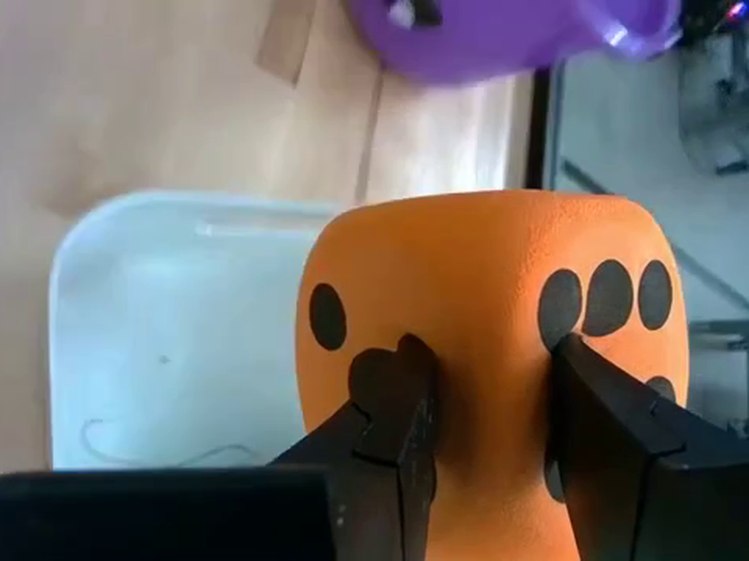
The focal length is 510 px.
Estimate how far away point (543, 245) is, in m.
0.094
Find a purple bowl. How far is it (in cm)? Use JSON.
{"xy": [498, 31], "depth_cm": 23.7}
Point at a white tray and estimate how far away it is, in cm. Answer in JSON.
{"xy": [158, 326], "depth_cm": 20.0}
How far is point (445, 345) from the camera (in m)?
0.093
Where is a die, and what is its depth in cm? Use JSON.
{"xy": [484, 343], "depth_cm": 8.9}
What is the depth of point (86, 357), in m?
0.183
